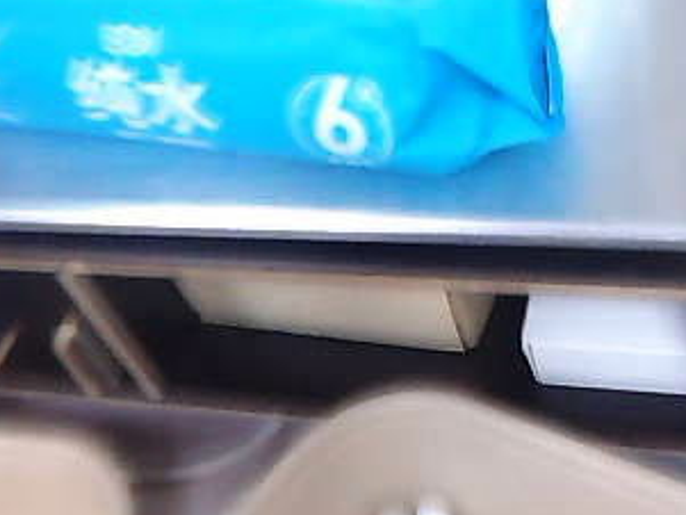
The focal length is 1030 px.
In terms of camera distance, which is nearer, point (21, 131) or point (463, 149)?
point (463, 149)

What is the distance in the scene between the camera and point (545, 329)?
0.275m

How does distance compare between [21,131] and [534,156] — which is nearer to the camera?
[534,156]

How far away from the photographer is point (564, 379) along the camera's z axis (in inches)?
11.03

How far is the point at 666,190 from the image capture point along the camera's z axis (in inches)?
8.63

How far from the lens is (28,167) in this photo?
284mm

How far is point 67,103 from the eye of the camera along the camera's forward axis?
0.261m

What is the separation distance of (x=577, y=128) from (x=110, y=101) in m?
0.112

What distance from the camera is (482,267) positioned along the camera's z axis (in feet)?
0.760

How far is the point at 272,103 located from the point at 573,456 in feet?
0.382

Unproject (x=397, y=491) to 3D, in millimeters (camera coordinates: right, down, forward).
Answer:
(16, 65, 295)

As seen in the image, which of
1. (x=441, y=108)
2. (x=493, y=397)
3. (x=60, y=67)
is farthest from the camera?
(x=493, y=397)

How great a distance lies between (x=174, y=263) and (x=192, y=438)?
0.351ft

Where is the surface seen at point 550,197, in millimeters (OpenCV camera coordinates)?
(46, -13, 227)

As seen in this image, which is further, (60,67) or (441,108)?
(60,67)

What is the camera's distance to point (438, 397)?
284mm

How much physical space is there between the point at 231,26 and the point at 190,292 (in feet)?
0.354

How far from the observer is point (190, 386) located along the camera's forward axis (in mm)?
317

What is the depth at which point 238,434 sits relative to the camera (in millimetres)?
346

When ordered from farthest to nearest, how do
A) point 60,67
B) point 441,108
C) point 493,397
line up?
point 493,397 → point 60,67 → point 441,108

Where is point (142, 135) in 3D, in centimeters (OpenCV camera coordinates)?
(-4.9, -3.0, 25.8)

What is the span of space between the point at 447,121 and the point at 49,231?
11.4 cm

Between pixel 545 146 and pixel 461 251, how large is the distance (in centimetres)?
3.2
